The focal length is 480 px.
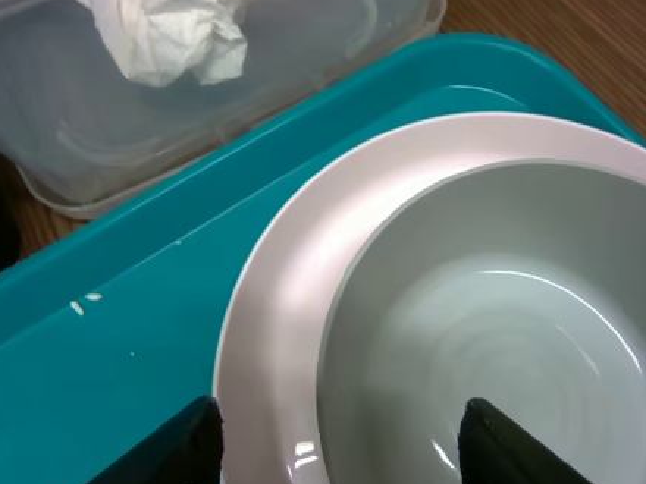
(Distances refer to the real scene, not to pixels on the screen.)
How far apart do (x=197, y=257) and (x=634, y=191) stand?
14.2cm

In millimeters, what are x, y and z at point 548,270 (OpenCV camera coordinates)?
(78, 10, 161)

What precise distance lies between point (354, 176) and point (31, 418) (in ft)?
0.436

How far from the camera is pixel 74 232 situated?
0.166m

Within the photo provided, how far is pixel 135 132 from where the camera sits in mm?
190

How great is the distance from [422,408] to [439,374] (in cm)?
1.2

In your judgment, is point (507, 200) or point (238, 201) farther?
point (238, 201)

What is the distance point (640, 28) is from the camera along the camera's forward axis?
0.219 metres

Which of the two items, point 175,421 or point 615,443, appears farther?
point 615,443

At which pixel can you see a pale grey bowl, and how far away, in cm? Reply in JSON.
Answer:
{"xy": [519, 324], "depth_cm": 15.9}

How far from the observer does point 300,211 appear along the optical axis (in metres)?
0.159

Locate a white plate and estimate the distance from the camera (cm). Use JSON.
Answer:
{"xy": [278, 324], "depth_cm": 15.6}

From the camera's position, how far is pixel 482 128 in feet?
0.561

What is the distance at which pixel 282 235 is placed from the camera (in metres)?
0.156

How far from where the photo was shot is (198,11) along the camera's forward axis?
0.571ft

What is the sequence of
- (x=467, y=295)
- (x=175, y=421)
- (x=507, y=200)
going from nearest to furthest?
(x=175, y=421) < (x=507, y=200) < (x=467, y=295)

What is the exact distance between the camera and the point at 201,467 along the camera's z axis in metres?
0.083

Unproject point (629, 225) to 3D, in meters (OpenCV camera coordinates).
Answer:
(0.090, -0.005, 0.136)

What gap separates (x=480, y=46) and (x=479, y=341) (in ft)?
0.391
